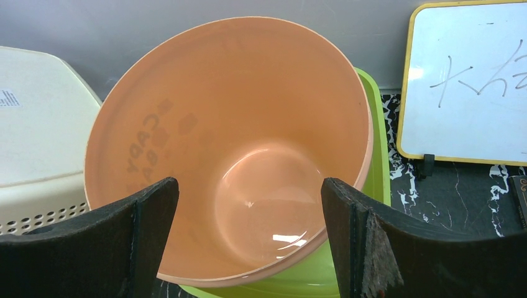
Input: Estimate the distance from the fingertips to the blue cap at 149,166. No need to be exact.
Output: I don't see a blue cap.
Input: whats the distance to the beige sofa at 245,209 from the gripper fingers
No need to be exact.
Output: I'd need a view that shows the beige sofa, and this one doesn't.
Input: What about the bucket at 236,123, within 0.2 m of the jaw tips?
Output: No.
